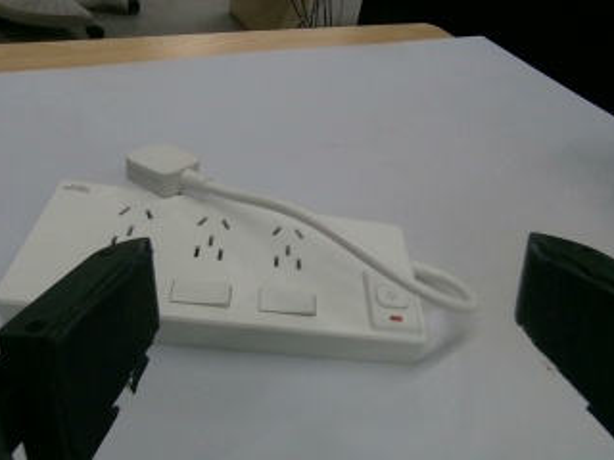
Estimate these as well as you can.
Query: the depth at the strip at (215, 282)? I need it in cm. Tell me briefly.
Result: It's roughly 21.3 centimetres from the lens.
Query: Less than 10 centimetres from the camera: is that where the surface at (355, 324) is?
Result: no
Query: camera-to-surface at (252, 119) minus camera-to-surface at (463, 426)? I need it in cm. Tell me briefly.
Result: by 15.3 centimetres
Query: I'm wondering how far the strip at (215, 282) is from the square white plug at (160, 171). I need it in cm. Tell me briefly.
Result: It's about 7.7 centimetres.
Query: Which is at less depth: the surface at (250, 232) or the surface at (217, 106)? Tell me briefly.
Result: the surface at (250, 232)
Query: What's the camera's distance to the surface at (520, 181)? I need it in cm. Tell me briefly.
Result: About 39.6 centimetres from the camera.
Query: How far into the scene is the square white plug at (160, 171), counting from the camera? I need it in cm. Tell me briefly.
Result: Estimated at 24.0 centimetres.
